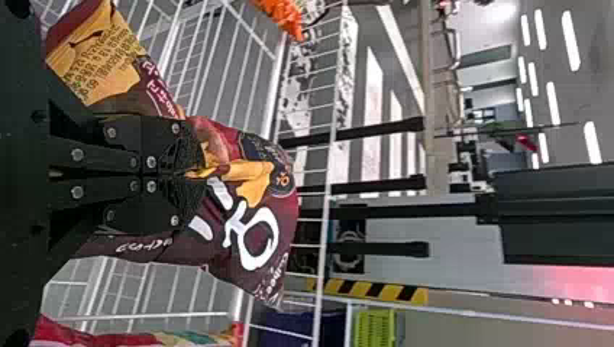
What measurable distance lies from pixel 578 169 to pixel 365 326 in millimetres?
1035

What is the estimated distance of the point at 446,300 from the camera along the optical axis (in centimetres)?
152.3

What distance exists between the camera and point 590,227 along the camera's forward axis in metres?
0.880

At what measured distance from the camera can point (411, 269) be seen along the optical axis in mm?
1648

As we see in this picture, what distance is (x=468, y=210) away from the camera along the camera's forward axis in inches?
37.90

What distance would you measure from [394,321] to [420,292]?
272 millimetres

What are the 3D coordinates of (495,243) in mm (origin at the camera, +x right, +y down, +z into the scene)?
(887, 334, 1479)

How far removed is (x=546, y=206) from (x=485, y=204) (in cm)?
15.0

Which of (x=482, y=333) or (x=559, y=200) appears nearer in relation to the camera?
(x=559, y=200)

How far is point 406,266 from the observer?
166.8cm

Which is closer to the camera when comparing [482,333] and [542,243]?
[542,243]

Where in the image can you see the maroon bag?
[249, 230]

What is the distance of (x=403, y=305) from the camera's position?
4.635 ft

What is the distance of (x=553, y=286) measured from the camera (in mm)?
1343

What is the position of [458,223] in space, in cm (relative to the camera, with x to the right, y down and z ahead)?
(76.0, 25.5, 159.3)

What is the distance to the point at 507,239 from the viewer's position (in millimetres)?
953

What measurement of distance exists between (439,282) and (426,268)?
0.300ft
